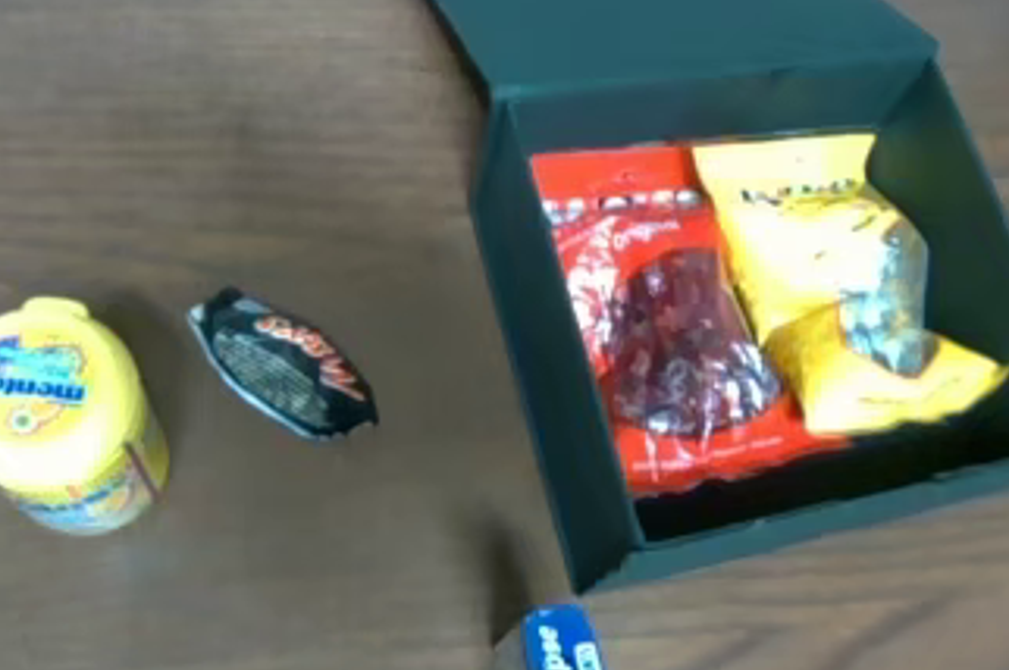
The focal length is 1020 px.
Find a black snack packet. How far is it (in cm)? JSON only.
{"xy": [286, 371], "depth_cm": 39.6}
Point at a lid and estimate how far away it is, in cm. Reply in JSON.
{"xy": [42, 396], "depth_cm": 30.0}
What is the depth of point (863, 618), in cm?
42.0
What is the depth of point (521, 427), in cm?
42.2
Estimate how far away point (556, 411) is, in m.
0.39
